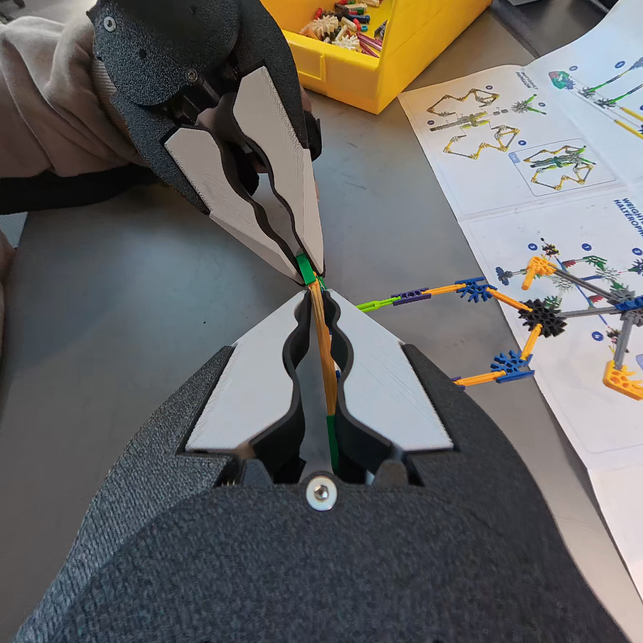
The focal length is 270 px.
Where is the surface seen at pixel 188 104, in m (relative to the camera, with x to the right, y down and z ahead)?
(-0.069, -0.113, 0.141)

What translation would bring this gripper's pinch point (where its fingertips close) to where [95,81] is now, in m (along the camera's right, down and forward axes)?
(-0.172, -0.168, 0.052)

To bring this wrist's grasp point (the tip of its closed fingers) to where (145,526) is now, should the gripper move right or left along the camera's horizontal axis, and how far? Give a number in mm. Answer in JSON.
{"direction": "left", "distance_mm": 33}

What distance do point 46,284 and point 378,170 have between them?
326 mm

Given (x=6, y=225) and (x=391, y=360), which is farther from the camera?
(x=6, y=225)

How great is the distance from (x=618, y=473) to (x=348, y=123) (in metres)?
0.359

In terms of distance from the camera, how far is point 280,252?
151 mm

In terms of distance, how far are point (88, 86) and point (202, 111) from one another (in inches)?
5.51

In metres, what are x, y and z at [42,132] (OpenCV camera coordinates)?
(-0.239, -0.162, 0.231)

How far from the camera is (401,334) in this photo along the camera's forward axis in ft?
0.644

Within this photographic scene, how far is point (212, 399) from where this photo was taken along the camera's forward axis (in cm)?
7.5

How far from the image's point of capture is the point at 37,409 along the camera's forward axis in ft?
0.655

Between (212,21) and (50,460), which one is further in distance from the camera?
(50,460)

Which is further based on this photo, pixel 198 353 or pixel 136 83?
pixel 198 353

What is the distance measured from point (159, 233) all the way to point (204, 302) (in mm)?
95

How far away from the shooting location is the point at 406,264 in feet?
0.719

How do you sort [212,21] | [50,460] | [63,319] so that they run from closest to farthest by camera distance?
[212,21] → [50,460] → [63,319]

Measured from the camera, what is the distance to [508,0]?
0.354 m

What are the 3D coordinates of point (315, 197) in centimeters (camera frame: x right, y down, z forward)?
(-0.3, -6.7, 14.6)

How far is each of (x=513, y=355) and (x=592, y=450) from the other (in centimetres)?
7.9

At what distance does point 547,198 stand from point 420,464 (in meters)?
0.275

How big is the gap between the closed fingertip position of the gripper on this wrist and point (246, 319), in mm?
85

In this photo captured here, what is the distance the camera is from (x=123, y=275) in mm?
241

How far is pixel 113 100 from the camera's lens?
138 millimetres

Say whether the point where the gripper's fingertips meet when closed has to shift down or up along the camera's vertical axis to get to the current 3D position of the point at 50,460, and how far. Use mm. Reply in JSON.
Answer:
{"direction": "down", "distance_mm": 109}

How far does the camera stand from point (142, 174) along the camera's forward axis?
0.961ft

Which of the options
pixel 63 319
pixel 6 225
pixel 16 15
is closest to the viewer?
pixel 63 319
